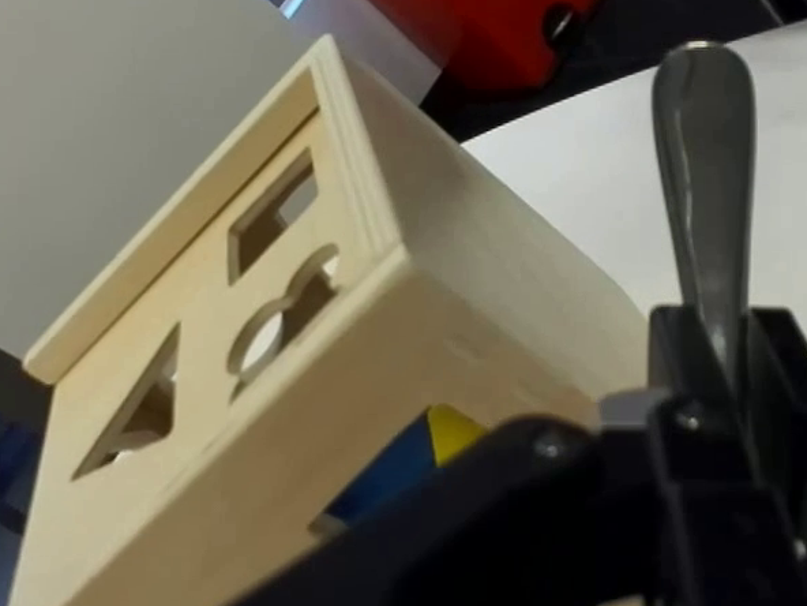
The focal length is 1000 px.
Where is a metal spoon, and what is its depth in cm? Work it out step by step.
Position in the image: (702, 85)
Edge pixels: (668, 217), (750, 217)
Size in the image = 750 − 668 = 82 px
Physical size ≈ 1.4 cm
Distance = focal length × physical size / size in the image = 1000 × 1.4 / 82 = 17.1 cm
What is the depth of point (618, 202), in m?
0.389
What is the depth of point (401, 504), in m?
0.109
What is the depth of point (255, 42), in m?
1.623
